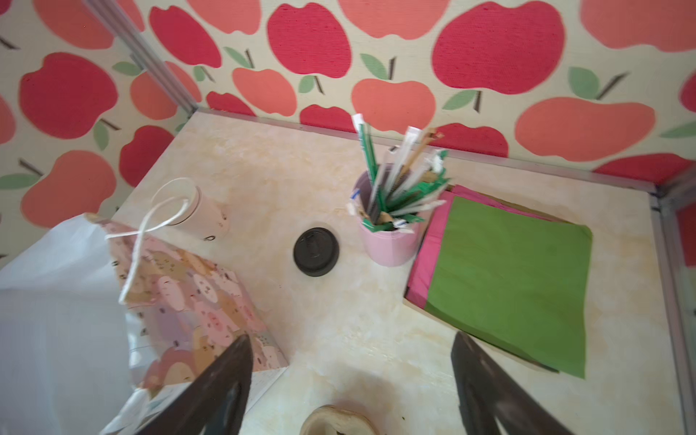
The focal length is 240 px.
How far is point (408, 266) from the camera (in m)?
0.449
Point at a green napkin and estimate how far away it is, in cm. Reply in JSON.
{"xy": [505, 278], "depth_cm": 36.8}
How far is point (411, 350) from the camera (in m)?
0.390
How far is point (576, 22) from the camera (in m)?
0.320
